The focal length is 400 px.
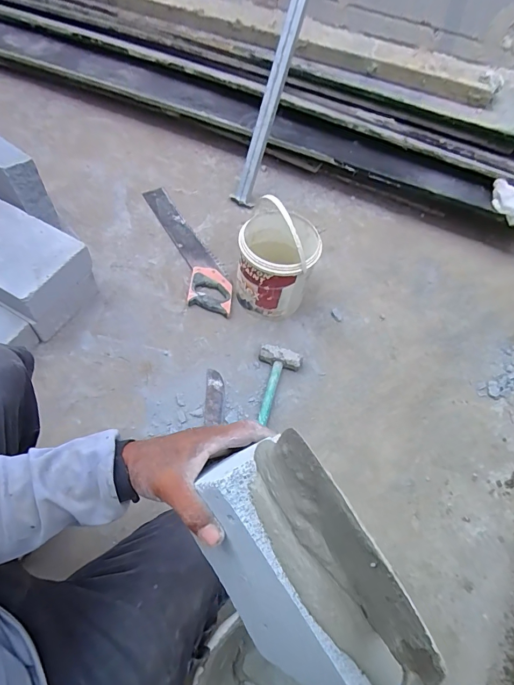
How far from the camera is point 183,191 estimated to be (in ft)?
4.32

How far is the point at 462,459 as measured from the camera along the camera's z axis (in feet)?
2.95

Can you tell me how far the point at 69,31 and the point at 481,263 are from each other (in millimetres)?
1701

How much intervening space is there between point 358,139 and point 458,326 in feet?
2.18

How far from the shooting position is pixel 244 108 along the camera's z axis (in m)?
1.43

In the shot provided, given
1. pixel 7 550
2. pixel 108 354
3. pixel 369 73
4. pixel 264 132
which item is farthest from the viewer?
pixel 369 73

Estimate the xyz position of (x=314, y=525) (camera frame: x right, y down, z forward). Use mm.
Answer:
(37, 121, 247)

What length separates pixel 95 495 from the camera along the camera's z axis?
32.1 centimetres

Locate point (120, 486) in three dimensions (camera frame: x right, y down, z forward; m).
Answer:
(-0.119, 0.127, 0.319)

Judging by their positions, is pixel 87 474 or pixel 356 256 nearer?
pixel 87 474

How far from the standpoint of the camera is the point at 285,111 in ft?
4.34

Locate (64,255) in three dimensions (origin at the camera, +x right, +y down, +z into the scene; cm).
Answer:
(-44.0, -18.8, 89.6)

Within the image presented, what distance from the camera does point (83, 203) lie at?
4.118 ft

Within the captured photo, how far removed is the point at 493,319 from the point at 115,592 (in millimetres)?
1131

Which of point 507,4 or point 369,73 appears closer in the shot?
point 369,73

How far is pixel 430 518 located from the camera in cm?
80.8

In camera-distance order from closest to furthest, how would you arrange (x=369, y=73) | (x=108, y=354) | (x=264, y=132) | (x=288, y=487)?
(x=288, y=487), (x=108, y=354), (x=264, y=132), (x=369, y=73)

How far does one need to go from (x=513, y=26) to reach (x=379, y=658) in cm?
195.0

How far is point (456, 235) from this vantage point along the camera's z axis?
133.4 cm

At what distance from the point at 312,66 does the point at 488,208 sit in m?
0.66

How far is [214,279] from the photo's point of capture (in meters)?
1.08

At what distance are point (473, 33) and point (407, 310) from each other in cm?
113.1

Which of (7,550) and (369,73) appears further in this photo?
(369,73)
